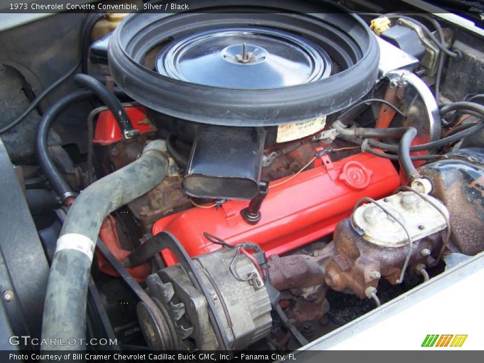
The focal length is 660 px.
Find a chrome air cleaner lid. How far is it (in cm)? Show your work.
Location: (244, 59)
Edges: (157, 58), (330, 60)
Apparent size = sqrt((330 - 157)^2 + (60 - 58)^2) = 173 px
True size: about 30.7 cm
Depth = focal length * true size / apparent size = 660 * 30.7 / 173 = 117.1 cm
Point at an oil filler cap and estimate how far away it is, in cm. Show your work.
Location: (356, 175)
Edges: (342, 169), (369, 181)
Apparent size = sqrt((369 - 342)^2 + (181 - 169)^2) = 30 px
True size: about 5.5 cm
Depth = focal length * true size / apparent size = 660 * 5.5 / 30 = 121.0 cm
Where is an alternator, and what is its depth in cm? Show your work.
Location: (193, 304)
Edges: (138, 316), (268, 294)
Apparent size = sqrt((268 - 138)^2 + (316 - 294)^2) = 132 px
True size: about 19.1 cm
Depth = focal length * true size / apparent size = 660 * 19.1 / 132 = 95.5 cm
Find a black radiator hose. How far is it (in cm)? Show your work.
Location: (85, 244)
Edges: (42, 347), (156, 140)
Apparent size = sqrt((156 - 42)^2 + (347 - 140)^2) = 236 px
True size: about 34.6 cm
Depth = focal length * true size / apparent size = 660 * 34.6 / 236 = 96.8 cm
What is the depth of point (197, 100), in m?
0.997
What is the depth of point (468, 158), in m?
1.181
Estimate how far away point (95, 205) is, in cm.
103.2
